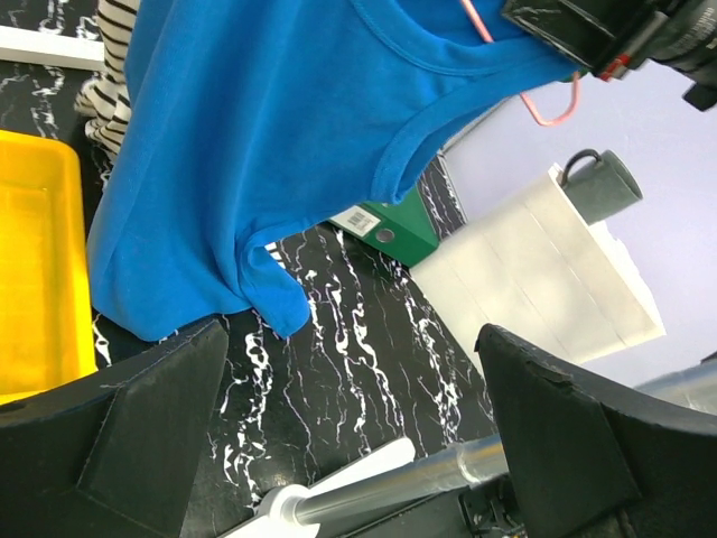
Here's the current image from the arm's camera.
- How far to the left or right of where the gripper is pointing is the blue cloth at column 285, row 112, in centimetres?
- Roughly 5.8 centimetres to the left for the blue cloth at column 285, row 112.
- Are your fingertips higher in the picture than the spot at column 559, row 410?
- Yes.
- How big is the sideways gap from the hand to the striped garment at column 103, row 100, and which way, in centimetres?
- Something like 22.4 centimetres to the left.
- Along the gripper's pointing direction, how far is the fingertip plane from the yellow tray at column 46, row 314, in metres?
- Around 0.140 metres forward.
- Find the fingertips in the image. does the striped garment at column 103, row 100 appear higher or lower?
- The striped garment at column 103, row 100 is higher in the image.
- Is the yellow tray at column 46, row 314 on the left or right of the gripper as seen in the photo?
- I'd say left.
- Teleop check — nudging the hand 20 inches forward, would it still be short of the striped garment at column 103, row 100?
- no
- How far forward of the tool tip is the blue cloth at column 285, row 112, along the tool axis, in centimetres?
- 23.3 centimetres in the pointing direction.
